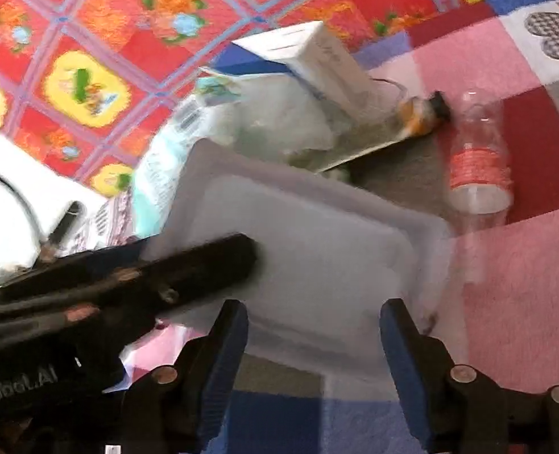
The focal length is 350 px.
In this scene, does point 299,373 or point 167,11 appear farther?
point 167,11

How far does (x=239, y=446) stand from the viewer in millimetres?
185

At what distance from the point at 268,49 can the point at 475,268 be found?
18.4 cm

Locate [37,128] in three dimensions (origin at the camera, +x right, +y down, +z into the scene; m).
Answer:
(-0.354, -0.137, 0.404)

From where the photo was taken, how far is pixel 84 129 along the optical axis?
41.2 cm

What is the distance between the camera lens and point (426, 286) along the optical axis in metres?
0.134

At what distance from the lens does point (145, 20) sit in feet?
0.889

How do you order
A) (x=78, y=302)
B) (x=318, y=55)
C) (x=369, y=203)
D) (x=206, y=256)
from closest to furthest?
(x=78, y=302) → (x=206, y=256) → (x=369, y=203) → (x=318, y=55)

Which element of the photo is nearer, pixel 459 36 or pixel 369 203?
pixel 369 203

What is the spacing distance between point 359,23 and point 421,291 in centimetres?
23.8

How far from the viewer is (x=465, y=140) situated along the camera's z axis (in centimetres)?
14.3

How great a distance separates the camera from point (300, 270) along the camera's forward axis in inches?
5.24

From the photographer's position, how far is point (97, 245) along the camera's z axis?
533mm

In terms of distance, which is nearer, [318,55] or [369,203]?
[369,203]

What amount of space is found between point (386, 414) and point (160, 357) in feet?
0.683

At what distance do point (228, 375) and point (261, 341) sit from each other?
44 millimetres

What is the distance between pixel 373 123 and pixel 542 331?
160 millimetres

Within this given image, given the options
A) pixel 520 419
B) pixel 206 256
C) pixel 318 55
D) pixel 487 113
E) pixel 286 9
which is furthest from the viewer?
pixel 286 9

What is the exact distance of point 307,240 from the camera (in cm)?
13.4

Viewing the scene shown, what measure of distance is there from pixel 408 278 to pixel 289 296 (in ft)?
0.159

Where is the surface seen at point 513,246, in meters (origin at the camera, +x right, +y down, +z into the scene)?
(0.104, 0.010, 0.132)

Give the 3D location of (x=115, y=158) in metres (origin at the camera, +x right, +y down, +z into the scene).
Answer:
(-0.244, -0.099, 0.471)

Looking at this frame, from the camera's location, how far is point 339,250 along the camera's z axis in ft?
0.437
